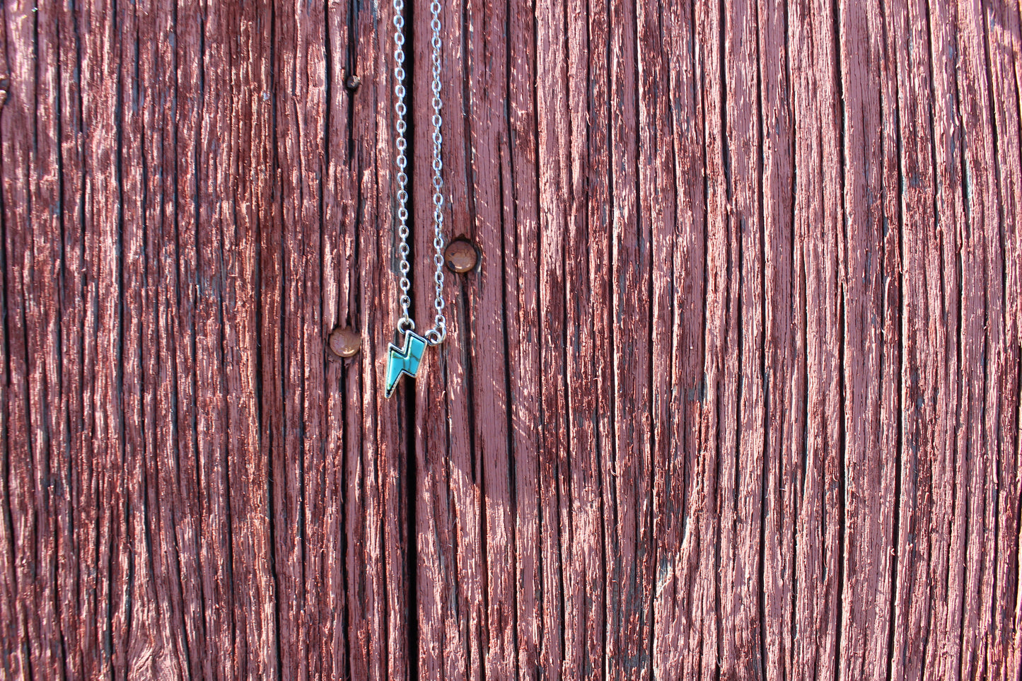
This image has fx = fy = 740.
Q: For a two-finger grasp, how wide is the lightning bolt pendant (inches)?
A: 0.3 in
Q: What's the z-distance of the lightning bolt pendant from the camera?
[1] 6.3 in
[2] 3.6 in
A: [1]
